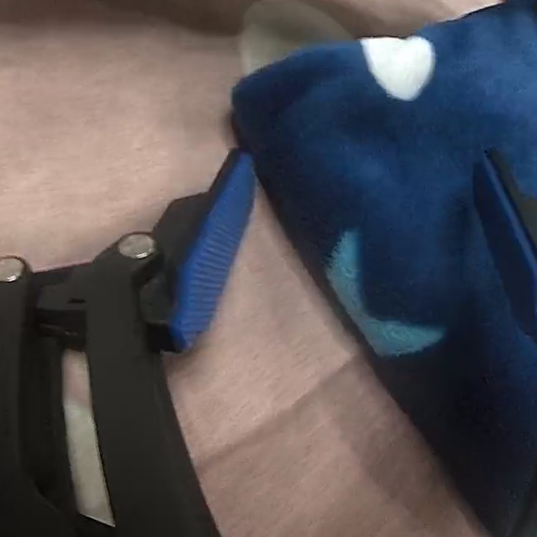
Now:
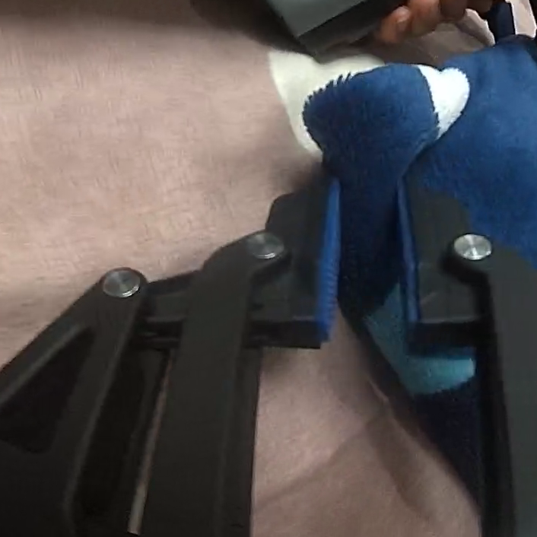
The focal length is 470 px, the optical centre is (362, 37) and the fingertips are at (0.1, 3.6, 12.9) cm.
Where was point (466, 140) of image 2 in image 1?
[445, 105]
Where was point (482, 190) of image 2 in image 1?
[464, 158]
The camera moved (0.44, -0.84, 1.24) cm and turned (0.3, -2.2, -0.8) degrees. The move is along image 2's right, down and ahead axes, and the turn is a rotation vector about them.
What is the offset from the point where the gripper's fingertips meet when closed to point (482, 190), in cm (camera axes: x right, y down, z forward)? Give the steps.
Match in image 1: (464, 158)
Lens distortion: too large to triangulate
Estimated depth ≈ 12.0 cm
Right of the camera ≈ 3.3 cm
Down from the camera ≈ 4.2 cm
From the fingertips = (right, down, depth) - fingertips = (3.3, 4.2, 12.0) - (0.1, 3.6, 12.9) = (3.2, 0.6, -0.9) cm
Between the fingers? maybe
